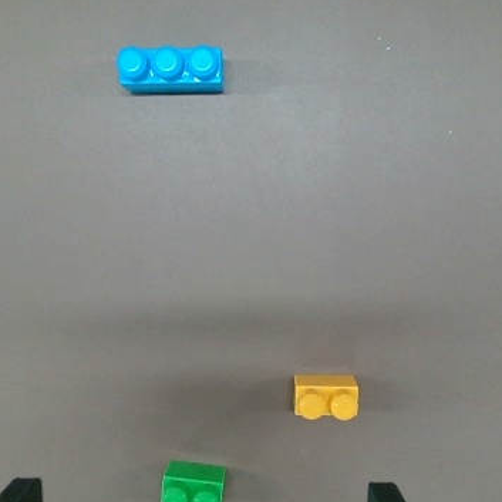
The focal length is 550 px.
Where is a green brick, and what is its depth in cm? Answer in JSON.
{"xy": [191, 484], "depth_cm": 56.4}
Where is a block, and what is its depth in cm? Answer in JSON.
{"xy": [167, 68], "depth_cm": 49.2}
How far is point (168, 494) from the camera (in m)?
0.554
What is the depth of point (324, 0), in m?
0.523
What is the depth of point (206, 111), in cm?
54.3
